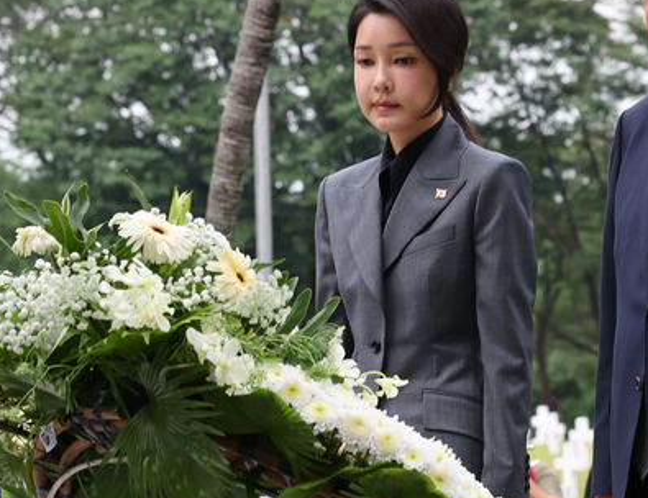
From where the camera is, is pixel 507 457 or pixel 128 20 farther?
pixel 128 20

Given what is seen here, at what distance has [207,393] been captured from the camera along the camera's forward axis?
269cm

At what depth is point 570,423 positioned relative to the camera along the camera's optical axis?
157ft

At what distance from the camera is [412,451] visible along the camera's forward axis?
2.69m

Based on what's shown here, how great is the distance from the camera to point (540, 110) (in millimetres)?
37355

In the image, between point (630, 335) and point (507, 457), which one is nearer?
point (630, 335)

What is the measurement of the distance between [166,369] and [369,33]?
5.39 ft

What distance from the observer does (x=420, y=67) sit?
4.14 metres

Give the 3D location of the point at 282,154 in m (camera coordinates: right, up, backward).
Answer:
(-0.81, 1.87, -33.68)

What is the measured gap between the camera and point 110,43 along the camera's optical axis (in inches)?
1360

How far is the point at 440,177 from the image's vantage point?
4.22 meters

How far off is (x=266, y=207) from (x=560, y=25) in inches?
843

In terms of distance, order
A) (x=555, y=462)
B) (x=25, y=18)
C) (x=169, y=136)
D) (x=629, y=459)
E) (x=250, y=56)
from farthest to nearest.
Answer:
(x=25, y=18), (x=169, y=136), (x=555, y=462), (x=250, y=56), (x=629, y=459)

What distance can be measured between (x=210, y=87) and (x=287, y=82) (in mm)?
1594

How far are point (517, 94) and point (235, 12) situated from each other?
7.27 metres

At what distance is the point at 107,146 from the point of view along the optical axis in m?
34.1

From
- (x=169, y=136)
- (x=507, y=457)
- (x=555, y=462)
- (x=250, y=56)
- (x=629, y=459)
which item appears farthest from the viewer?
(x=169, y=136)

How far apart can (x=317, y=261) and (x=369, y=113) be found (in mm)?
542

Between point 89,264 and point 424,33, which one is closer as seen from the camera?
point 89,264

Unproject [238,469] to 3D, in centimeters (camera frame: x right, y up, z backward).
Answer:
(-14, -36, -274)

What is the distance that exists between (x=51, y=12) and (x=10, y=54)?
211 centimetres

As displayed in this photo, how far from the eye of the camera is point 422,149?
14.0ft

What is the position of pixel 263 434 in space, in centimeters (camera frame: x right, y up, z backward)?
(-10, -30, -272)
